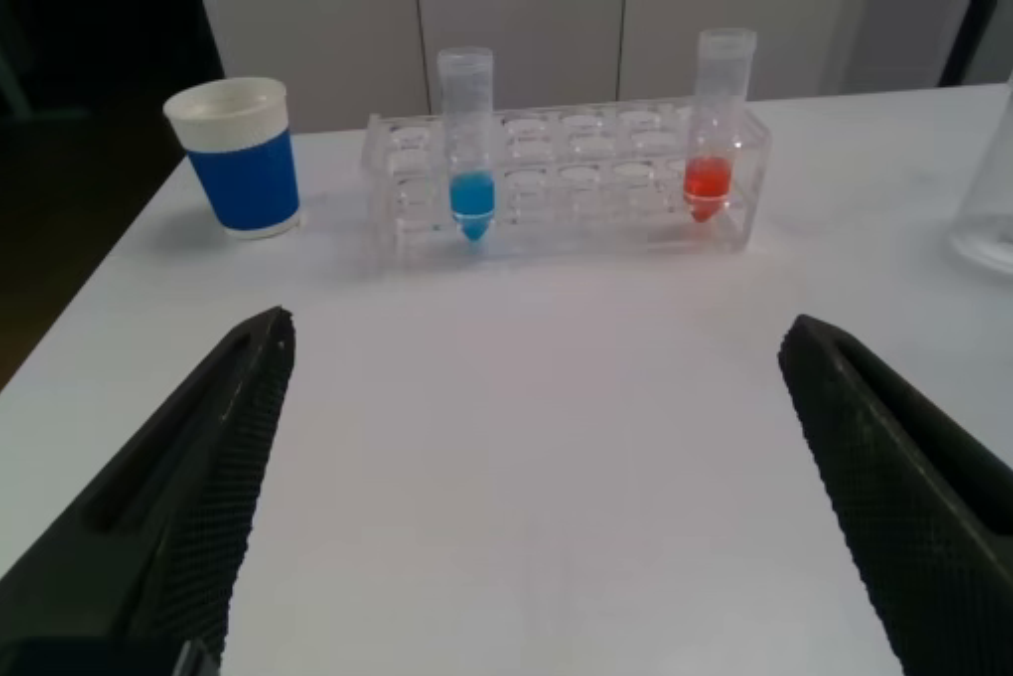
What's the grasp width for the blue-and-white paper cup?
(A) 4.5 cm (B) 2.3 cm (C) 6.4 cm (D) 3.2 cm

C

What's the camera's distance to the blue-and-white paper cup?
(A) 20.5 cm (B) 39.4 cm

B

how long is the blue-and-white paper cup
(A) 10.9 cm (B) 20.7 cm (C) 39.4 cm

A

